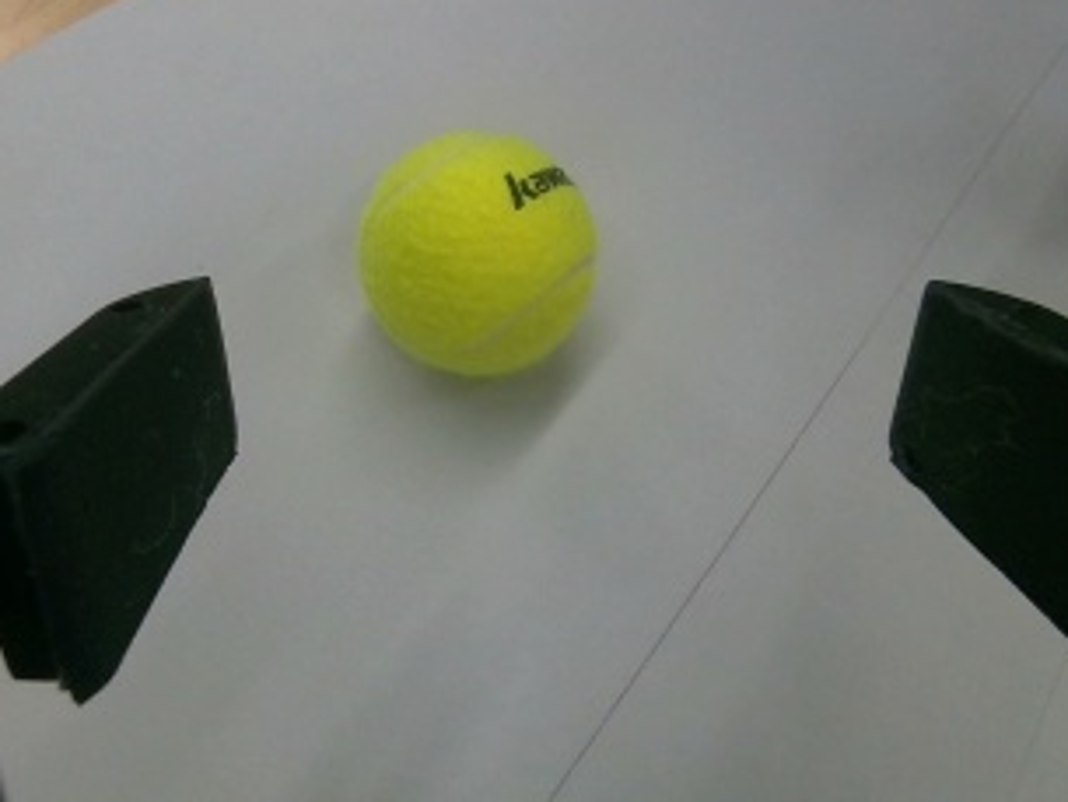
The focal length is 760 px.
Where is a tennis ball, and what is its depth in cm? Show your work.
Position in the image: (474, 225)
Edge pixels: (477, 134), (477, 376)
Size in the image = 376 - 134 = 242 px
True size ≈ 6.2 cm
Distance = focal length × true size / size in the image = 760 × 6.2 / 242 = 19.5 cm
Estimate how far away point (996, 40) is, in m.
0.344
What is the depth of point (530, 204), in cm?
18.6
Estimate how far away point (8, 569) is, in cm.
6.5
